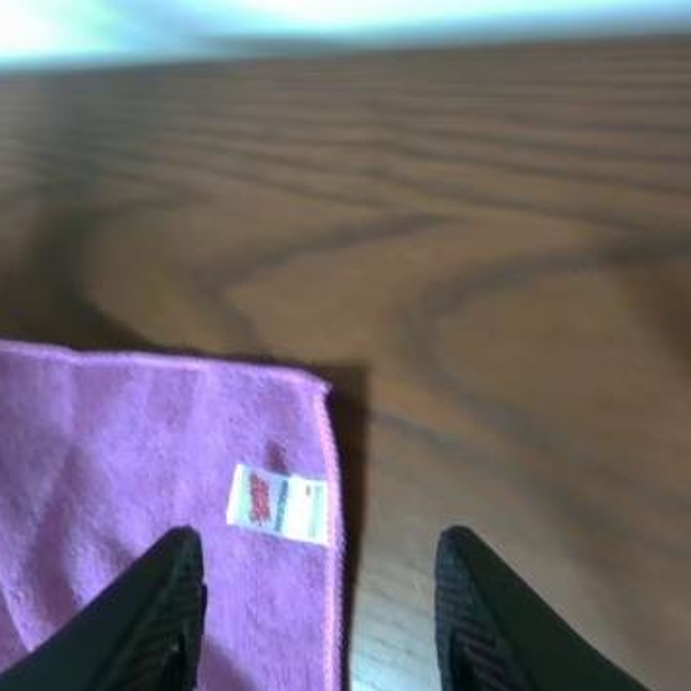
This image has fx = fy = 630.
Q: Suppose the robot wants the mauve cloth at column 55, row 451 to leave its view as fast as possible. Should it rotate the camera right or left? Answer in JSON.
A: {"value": "right"}
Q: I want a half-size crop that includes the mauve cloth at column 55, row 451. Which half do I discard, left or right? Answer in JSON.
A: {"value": "right"}
